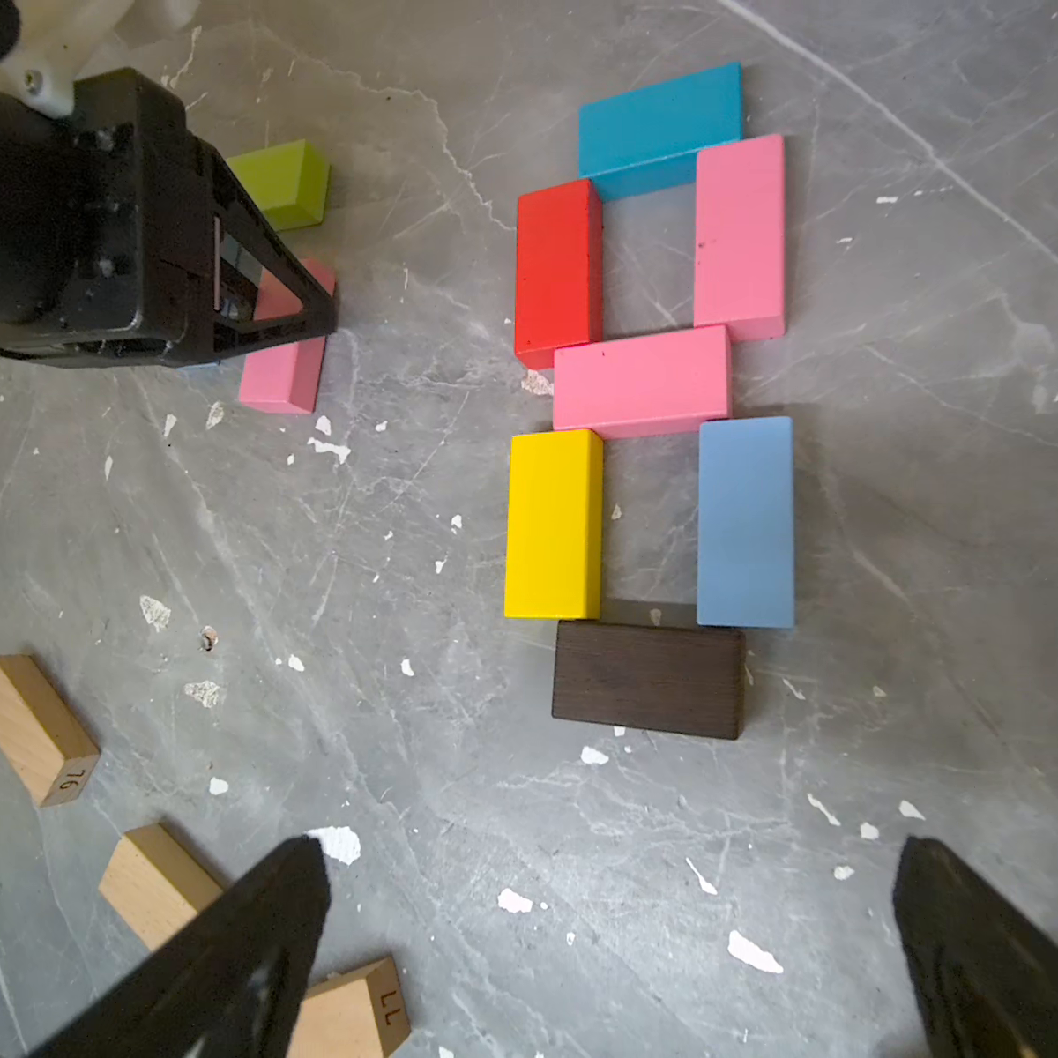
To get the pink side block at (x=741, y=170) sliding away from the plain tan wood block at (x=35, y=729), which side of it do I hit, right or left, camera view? Left
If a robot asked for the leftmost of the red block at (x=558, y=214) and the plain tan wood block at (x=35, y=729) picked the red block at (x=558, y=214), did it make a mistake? Yes
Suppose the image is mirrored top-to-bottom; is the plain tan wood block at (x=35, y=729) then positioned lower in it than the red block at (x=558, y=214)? No
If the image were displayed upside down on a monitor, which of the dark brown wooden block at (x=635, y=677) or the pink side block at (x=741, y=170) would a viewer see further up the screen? The dark brown wooden block
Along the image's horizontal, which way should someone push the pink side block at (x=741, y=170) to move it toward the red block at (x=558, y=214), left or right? Left
